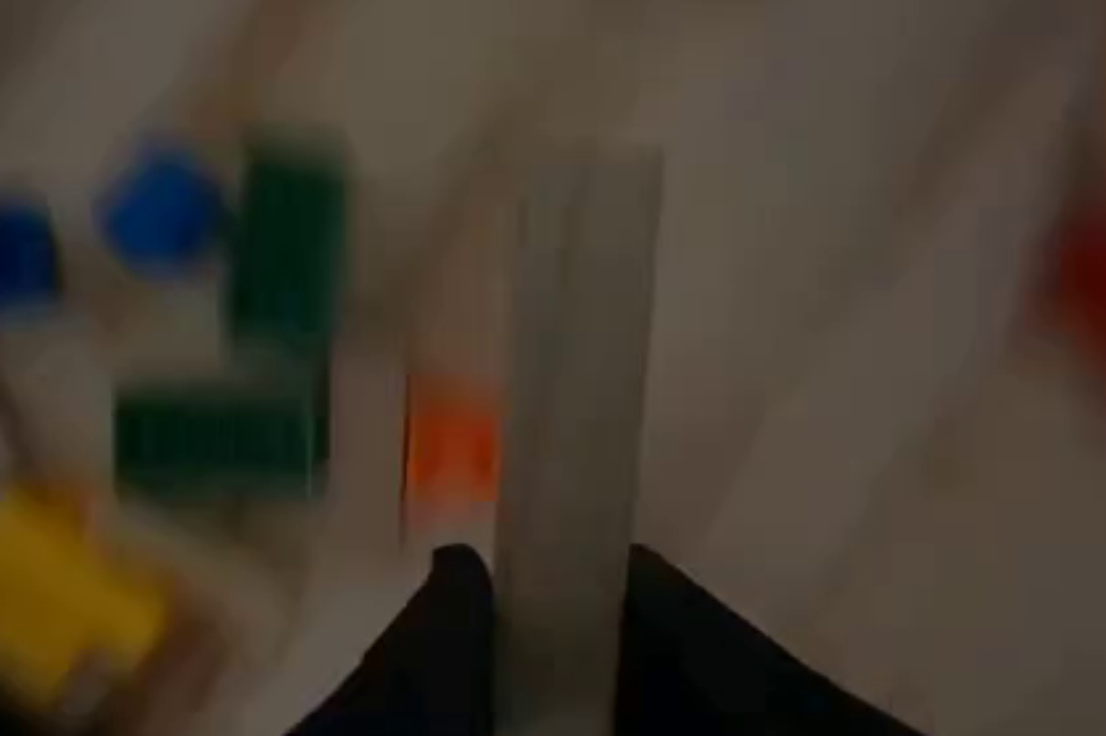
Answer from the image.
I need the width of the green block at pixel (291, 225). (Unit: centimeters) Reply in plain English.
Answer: Width-wise, the green block at pixel (291, 225) comes in at 3.2 centimeters.
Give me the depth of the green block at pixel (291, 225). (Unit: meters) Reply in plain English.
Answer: The camera is separated from the green block at pixel (291, 225) by 0.265 meters.
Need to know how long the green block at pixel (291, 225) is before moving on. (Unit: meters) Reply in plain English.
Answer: Judging from the image, the green block at pixel (291, 225) is about 0.061 meters long.
